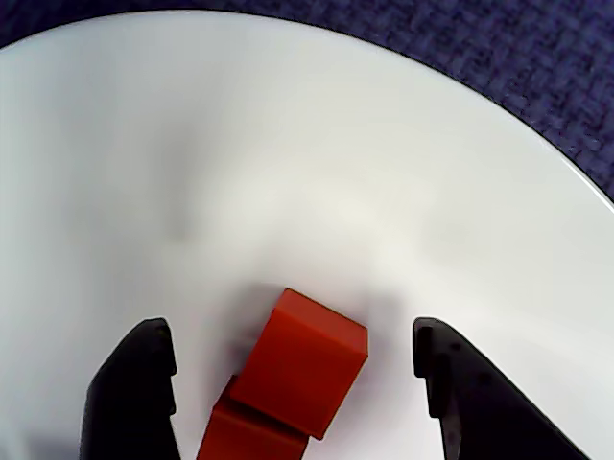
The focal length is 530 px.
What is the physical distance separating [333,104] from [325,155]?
0.038 feet

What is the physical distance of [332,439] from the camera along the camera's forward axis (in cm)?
13.0

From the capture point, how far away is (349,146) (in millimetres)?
113

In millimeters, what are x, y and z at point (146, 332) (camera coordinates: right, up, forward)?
(-40, -21, 97)

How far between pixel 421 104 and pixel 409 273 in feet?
0.131

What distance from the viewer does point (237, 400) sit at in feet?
0.372

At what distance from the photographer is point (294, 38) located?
4.04 inches

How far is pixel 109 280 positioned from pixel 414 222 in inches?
3.15

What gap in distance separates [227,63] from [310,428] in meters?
0.083

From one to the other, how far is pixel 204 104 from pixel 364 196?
0.134 feet

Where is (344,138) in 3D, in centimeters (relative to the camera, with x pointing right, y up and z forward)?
(0.0, 1.9, 11.2)

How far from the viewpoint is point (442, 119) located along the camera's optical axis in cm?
10.6

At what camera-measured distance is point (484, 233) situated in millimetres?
115

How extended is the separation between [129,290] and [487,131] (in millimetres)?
97

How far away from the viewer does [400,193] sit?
0.379ft

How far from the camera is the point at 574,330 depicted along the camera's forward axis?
0.380ft

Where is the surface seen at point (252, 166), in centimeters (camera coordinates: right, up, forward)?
(-2.1, 1.4, 11.6)

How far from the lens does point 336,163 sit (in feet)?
0.377
